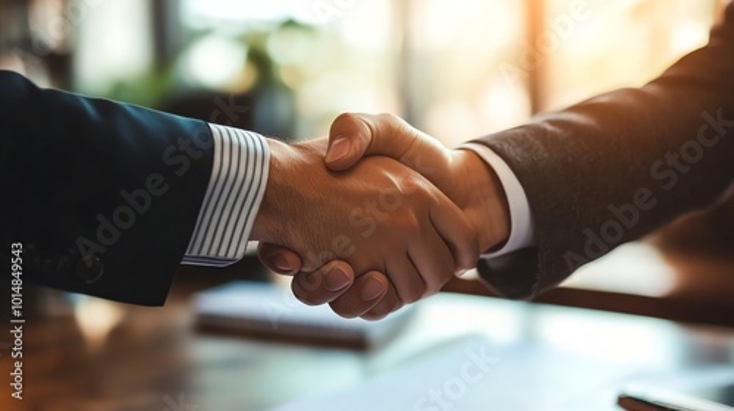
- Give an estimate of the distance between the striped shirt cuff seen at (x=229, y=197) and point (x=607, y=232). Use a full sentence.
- The direct distance between the striped shirt cuff seen at (x=229, y=197) and point (x=607, y=232) works out to 28.8 cm.
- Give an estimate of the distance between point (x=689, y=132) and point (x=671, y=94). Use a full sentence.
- The direct distance between point (x=689, y=132) and point (x=671, y=94) works out to 3.5 cm.
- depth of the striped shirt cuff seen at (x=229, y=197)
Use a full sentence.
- The range from the camera to the striped shirt cuff seen at (x=229, y=197) is 91.2 cm.
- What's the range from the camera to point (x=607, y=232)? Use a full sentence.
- Point (x=607, y=232) is at a depth of 102.6 cm.
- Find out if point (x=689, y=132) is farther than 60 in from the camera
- no
